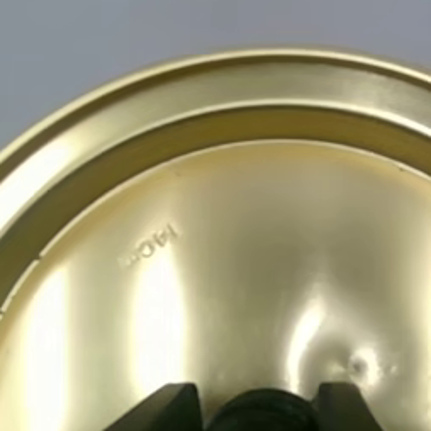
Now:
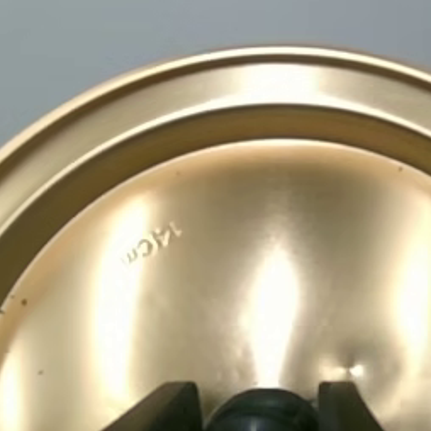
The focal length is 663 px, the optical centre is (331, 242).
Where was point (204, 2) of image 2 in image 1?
out of view
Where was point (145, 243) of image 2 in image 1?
moved
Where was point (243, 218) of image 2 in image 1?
moved
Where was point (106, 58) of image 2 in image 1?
out of view
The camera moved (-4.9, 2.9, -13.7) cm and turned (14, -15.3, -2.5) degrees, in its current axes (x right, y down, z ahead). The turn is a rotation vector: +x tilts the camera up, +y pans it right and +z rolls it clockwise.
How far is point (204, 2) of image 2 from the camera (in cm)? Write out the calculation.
Same point in image 1: out of view, so can't triangulate
Depth by eye ≈ 38.0 cm
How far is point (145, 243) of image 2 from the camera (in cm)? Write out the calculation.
Same point in image 1: it moved, so can't triangulate
Depth by eye ≈ 14.6 cm
